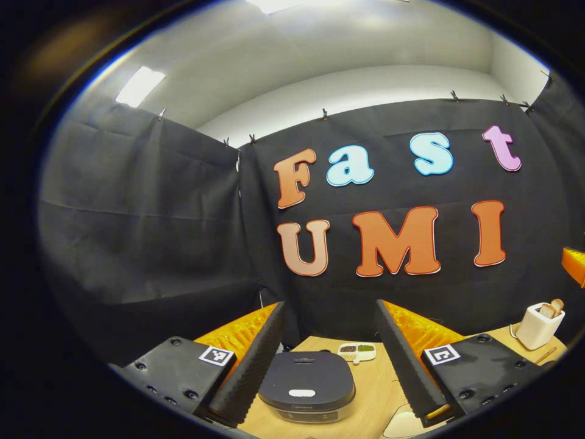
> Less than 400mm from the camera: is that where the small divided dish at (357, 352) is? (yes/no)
no
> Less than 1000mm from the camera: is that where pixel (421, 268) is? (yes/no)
yes
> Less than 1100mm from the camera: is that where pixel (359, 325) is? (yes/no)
yes
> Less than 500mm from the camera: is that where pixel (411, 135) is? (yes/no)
no
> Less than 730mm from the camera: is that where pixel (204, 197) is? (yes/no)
no
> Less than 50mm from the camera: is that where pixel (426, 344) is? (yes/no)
no
